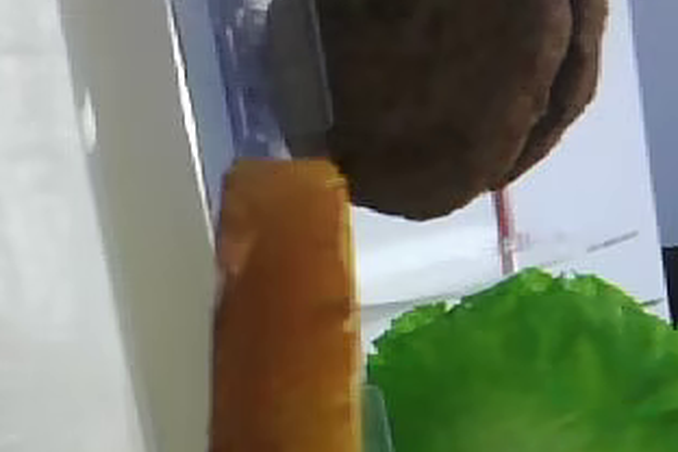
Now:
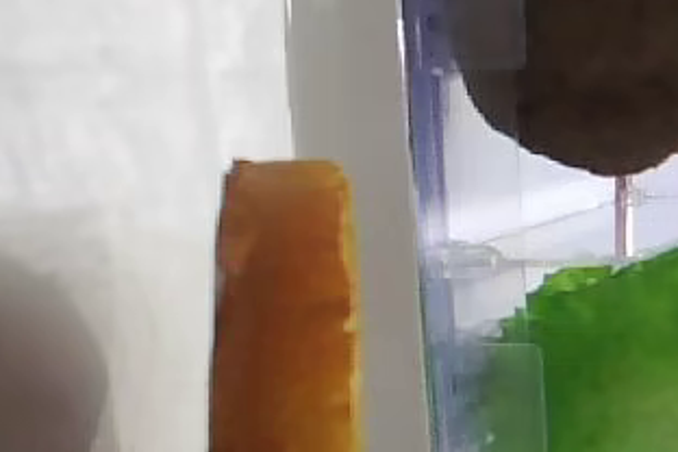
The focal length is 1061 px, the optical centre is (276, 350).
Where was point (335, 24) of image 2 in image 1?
[126, 102]
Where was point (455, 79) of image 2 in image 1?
[278, 143]
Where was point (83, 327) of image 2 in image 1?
out of view
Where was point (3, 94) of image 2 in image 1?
out of view
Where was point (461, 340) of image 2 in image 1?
hidden
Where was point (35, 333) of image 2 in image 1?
out of view
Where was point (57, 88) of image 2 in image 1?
out of view
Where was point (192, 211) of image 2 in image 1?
out of view
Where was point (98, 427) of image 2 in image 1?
out of view
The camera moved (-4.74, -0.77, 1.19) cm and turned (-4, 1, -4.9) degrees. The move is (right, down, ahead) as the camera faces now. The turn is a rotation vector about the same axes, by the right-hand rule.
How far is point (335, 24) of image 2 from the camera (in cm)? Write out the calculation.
Same point in image 1: (126, 102)
Lens distortion: small
Corrected for the turn = (126, 102) rotated by (4, -1, 4.9) degrees = (129, 9)
Disparity in x = 129 − 335 = -206 px
Pixels from centre = 129 − 276 = -147 px
Depth = (focal length × move right − pixels from centre × move ahead) / disparity = (1061 × (-4.74) − (-147) × 1.19) / (-206) = (-5029.14 − (-174.93)) / (-206) = -4854.21 / (-206) = 23.6 cm
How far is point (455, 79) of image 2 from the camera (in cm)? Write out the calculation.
Same point in image 1: (278, 143)
Lens distortion: small
Corrected for the turn = (278, 143) rotated by (4, -1, 4.9) degrees = (281, 65)
Disparity in x = 281 − 455 = -174 px
Pixels from centre = 281 − 276 = 5 px
Depth = (focal length × move right − pixels from centre × move ahead) / disparity = (1061 × (-4.74) − 5 × 1.19) / (-174) = (-5029.14 − 5.95) / (-174) = -5035.09 / (-174) = 28.9 cm
